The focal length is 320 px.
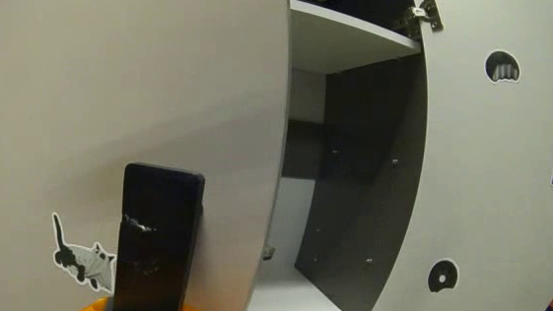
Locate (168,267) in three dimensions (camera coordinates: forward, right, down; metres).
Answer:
(0.105, -0.037, 0.047)

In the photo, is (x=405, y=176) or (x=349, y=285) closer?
(x=405, y=176)

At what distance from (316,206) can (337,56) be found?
31.0 centimetres

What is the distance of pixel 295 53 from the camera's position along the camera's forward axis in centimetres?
47.7

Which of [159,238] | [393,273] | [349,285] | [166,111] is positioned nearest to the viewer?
[159,238]

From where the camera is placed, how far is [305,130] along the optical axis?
1.980 feet

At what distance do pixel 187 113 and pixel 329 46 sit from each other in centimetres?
33.5

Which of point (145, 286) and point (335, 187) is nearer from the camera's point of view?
point (145, 286)

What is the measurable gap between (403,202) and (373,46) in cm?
22.4

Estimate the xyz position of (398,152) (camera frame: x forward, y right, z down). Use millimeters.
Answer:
(416, 174, -6)

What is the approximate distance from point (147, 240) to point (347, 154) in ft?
1.524

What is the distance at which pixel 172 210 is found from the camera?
104 mm

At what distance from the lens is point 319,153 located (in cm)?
62.0

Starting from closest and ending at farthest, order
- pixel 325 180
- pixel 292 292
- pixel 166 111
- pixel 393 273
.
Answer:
pixel 166 111
pixel 393 273
pixel 292 292
pixel 325 180

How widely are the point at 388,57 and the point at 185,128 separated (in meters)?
0.381

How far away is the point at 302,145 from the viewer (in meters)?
0.605

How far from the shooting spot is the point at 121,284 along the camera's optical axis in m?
0.106

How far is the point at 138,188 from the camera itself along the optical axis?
0.104 meters

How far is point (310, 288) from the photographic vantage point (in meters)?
0.533

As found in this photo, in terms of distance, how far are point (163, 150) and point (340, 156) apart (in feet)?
1.445

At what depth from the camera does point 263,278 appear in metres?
0.558

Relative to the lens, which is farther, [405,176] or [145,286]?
[405,176]

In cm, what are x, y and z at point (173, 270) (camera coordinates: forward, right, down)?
(10.5, -3.5, 4.8)
